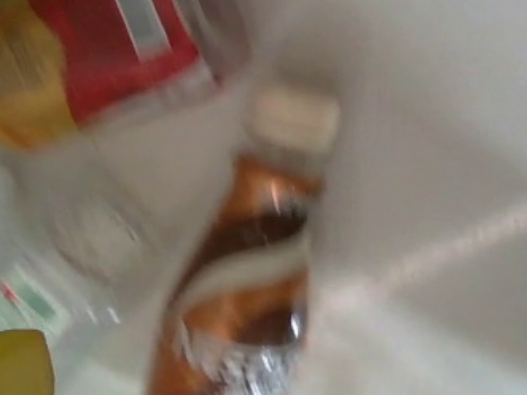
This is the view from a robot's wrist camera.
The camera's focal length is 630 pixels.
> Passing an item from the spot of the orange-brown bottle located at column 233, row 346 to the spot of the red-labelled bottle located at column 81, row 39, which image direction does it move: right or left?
left
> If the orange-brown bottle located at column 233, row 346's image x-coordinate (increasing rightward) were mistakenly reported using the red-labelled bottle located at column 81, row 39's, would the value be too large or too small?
too small
